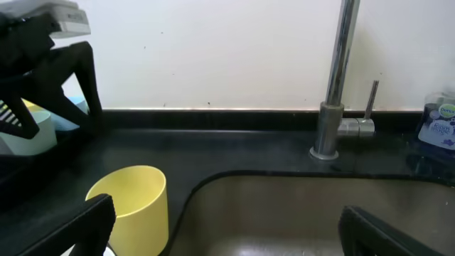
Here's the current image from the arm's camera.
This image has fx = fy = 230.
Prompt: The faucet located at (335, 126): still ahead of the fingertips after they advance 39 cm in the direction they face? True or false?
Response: False

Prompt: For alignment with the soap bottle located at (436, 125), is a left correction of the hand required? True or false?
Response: False

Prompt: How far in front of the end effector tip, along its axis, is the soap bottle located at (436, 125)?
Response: 25.0 cm

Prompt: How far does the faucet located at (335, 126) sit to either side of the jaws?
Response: Right 14.2 cm

